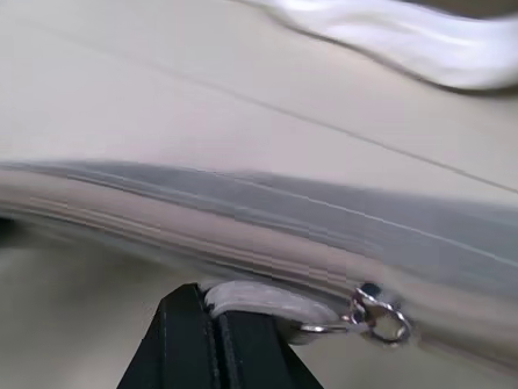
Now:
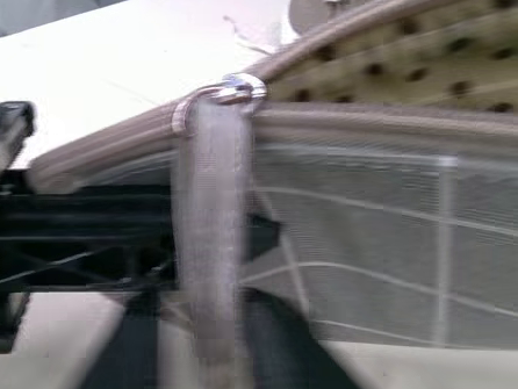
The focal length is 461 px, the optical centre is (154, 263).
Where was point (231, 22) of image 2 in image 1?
out of view
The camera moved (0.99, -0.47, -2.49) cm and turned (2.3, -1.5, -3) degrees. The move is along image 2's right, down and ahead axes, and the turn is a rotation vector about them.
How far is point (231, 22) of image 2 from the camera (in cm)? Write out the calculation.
In image 1: out of view, so can't triangulate
Estimated depth ~ 52.3 cm
